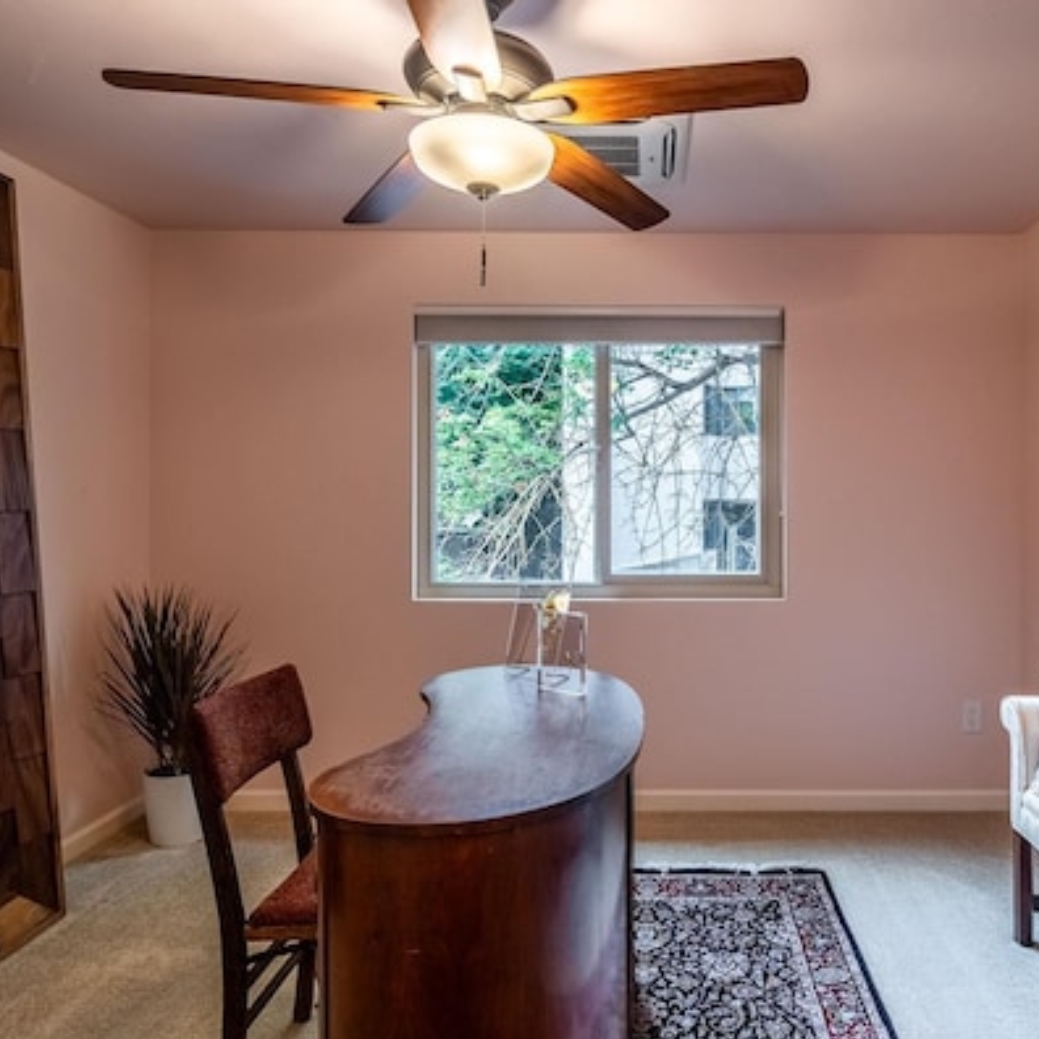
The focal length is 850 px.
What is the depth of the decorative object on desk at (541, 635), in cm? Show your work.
Endpoints: (548, 588), (548, 692)
Real span: about 27.3 cm
Apparent span = 692 - 588 = 104 px
Depth = focal length * real span / apparent span = 850 * 27.3 / 104 = 223.1 cm
